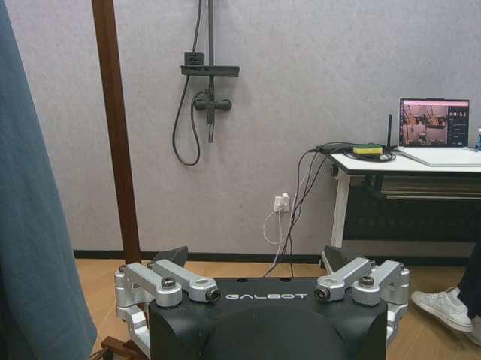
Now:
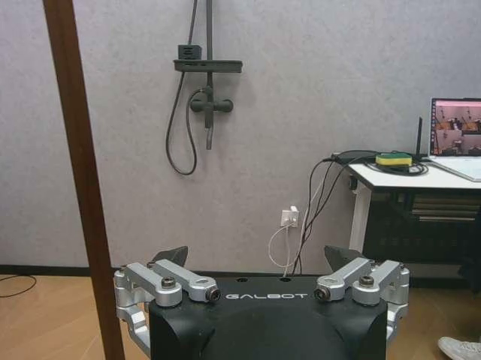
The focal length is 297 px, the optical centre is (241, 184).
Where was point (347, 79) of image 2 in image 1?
[330, 82]
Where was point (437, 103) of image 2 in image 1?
[404, 102]
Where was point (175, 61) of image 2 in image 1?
[182, 67]
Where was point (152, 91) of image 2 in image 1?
[161, 92]
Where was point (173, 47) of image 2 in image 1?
[179, 54]
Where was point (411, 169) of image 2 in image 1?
[381, 157]
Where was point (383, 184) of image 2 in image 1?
[356, 168]
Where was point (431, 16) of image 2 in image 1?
[399, 29]
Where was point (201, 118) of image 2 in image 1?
[203, 115]
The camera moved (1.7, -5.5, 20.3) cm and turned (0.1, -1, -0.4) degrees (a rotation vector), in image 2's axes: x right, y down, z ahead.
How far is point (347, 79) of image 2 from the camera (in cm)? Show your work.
Same point in image 1: (330, 82)
Lens distortion: small
Corrected for the turn = (330, 82) rotated by (-0.1, 1, 0.4) degrees = (336, 83)
Disparity in x = 336 - 347 = -11 px
Pixels from centre = 336 - 241 = 95 px
Depth = (focal length * move right - pixels from centre * move ahead) / disparity = (297 * 1.7 - 95 * 20.3) / (-11) = (504.9 - 1928.5) / (-11) = -1423.6 / (-11) = 129.4 cm
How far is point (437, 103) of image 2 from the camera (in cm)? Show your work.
Same point in image 1: (404, 102)
Lens distortion: small
Corrected for the turn = (404, 102) rotated by (-0.1, 1, 0.4) degrees = (411, 103)
Disparity in x = 411 - 437 = -26 px
Pixels from centre = 411 - 241 = 170 px
Depth = (focal length * move right - pixels from centre * move ahead) / disparity = (297 * 1.7 - 170 * 20.3) / (-26) = (504.9 - 3451) / (-26) = -2946.1 / (-26) = 113.3 cm
